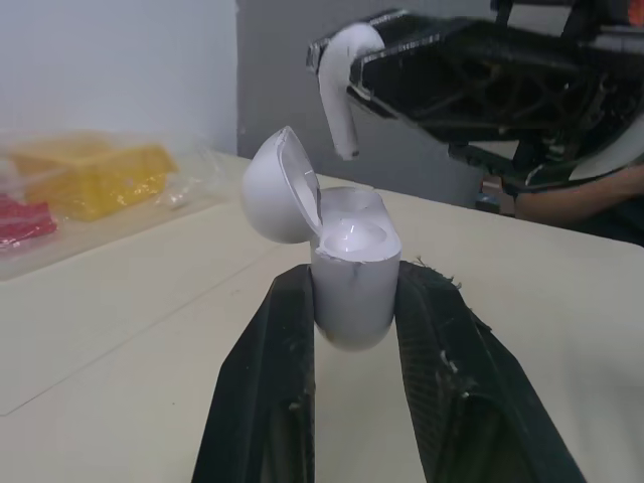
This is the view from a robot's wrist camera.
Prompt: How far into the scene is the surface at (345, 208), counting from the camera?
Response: approximately 3.7 inches

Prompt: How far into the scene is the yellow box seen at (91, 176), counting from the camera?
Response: approximately 17.2 inches

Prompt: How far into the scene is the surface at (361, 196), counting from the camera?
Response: approximately 3.9 inches

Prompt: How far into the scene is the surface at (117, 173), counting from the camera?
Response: approximately 18.3 inches

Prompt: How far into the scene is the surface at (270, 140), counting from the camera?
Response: approximately 3.6 inches

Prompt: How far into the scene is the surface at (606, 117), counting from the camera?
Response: approximately 4.3 inches

